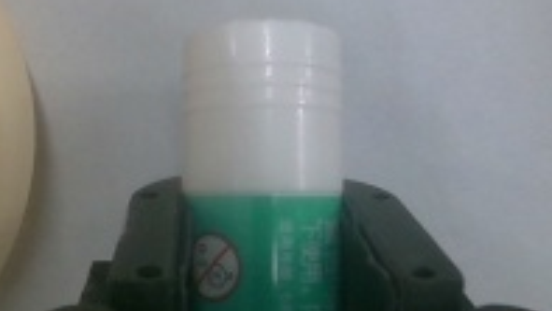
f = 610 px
Determine whether point [161, 133] is positioned at a distance of less than 20 centimeters from the camera. Write 1 for yes and 0 for no. 1
i need the depth for point [105, 219] Roughly 12.4 centimeters.
what depth is point [410, 309] at About 6.7 centimeters from the camera.
Hey, which is nearer the camera, point [119, 225] or point [200, 77]? Point [200, 77] is in front.
distance point [161, 133] and point [200, 77] ~4.9 centimeters
Is point [60, 138] in excess of 9 centimeters from the lens? Write 1 for yes and 0 for no. 1
Depth estimate for point [194, 18], please. 12.8 centimeters or so.
In three-dimensional space, how far apart are point [410, 309] and point [119, 225]? They're about 7.3 centimeters apart.
